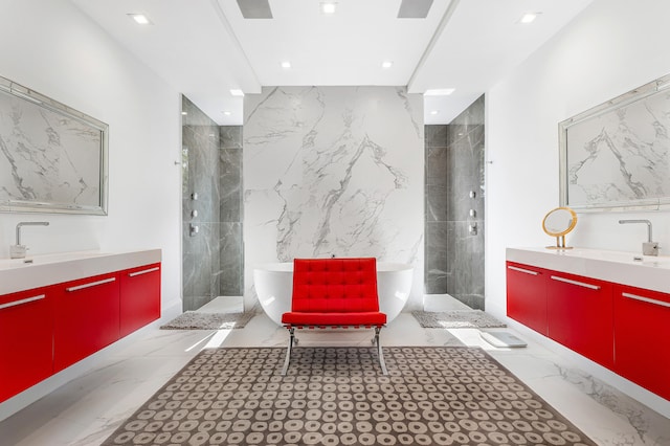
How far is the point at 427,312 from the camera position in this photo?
167 inches

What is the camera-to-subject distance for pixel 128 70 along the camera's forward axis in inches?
127

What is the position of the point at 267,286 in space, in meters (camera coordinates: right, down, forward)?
(-0.68, 0.63, 3.45)

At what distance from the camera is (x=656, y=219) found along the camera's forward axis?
2.14 m

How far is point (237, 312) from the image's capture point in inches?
169

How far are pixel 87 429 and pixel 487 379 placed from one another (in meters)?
2.44

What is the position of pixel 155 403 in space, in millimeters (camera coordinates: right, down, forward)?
(-1090, 1096, 2094)

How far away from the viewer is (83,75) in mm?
2689

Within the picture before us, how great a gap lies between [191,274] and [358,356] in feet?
8.89

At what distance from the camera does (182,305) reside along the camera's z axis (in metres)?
4.27

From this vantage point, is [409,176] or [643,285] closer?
[643,285]

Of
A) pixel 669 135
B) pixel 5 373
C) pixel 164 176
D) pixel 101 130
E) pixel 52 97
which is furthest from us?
pixel 164 176

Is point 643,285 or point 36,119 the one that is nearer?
point 643,285

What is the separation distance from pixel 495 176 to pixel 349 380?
9.80ft

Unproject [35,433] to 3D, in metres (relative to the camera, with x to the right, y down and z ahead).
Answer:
(-1.55, 1.09, 1.78)

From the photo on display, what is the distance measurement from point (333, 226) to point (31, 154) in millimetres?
2883

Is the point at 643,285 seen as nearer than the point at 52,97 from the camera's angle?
Yes

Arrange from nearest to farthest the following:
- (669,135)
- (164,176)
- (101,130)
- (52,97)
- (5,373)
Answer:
1. (5,373)
2. (669,135)
3. (52,97)
4. (101,130)
5. (164,176)

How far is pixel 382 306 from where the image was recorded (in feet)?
11.1

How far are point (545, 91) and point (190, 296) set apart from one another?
4.55 meters

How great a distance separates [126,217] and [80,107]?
1.00m

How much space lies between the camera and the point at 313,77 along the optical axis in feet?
13.3

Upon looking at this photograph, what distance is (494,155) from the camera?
13.5 ft
